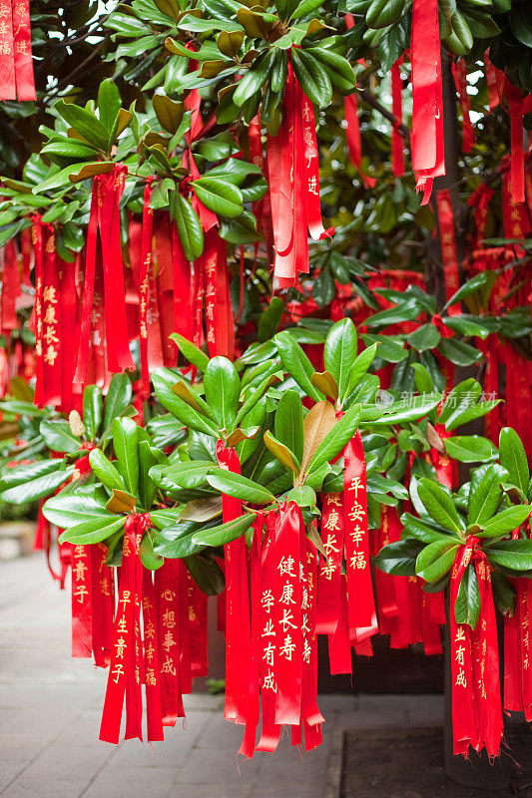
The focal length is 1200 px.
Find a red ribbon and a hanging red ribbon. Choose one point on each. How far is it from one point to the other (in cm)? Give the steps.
Red ribbon: at (238, 614), depth ≈ 170.3 cm
Hanging red ribbon: at (132, 647), depth ≈ 180.1 cm
Difference across the image ≈ 17.4 cm
Depth difference = 180.1 - 170.3 = 9.8 cm
Straight-line distance = sqrt(difference across the image^2 + depth difference^2) = sqrt(17.4^2 + 9.8^2) = 20.0 cm
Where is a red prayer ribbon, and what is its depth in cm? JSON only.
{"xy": [112, 275], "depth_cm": 189.3}
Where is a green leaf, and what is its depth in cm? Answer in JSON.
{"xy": [340, 353], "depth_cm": 176.3}
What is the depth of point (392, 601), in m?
2.063
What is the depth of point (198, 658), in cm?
197.4
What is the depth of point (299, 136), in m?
1.803
